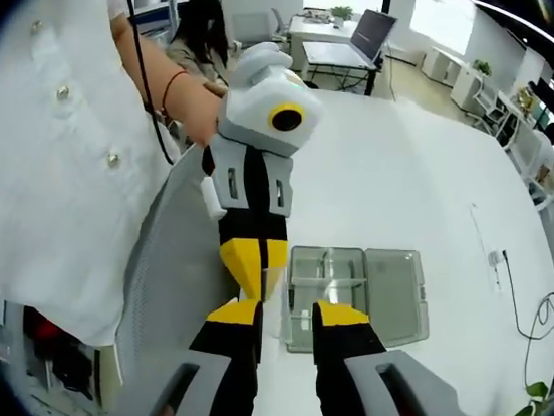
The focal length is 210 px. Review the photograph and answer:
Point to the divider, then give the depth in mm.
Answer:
(273, 285), 146 mm

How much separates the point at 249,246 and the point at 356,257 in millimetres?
240

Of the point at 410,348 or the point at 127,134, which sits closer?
the point at 127,134

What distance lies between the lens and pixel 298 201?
1.399ft

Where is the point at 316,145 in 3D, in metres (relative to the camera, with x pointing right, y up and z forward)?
(0.101, 0.161, 0.521)

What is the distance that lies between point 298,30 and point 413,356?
96.22 inches

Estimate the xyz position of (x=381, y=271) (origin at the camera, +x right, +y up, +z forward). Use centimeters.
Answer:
(17.4, -10.7, 31.1)

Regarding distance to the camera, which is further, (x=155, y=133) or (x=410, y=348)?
(x=410, y=348)

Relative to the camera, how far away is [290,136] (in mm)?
168

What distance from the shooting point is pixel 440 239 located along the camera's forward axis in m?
0.362

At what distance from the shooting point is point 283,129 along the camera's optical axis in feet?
0.517

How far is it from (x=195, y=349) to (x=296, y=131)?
159mm

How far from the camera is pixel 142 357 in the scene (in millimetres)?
163

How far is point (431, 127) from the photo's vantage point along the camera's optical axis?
601mm

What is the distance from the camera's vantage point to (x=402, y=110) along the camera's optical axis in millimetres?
651

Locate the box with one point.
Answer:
[307,337]

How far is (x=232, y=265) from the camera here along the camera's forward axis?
144 millimetres

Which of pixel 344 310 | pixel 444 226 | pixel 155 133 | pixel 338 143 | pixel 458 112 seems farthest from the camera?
pixel 458 112

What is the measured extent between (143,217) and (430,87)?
4467 millimetres
